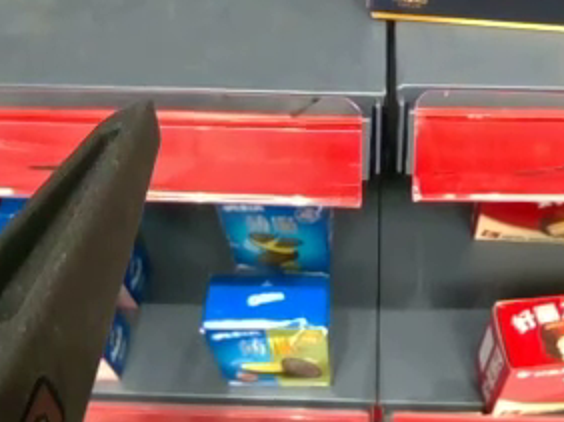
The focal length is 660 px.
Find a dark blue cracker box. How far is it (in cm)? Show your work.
Location: (265, 319)
Edges: (203, 330), (327, 330)
Span in the image = 327 − 203 = 124 px
True span ≈ 9.5 cm
Distance = focal length × true span ÷ span in the image = 660 × 9.5 ÷ 124 = 50.6 cm
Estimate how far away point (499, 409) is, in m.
0.561
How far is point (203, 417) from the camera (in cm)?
59.7
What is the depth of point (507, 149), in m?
0.262
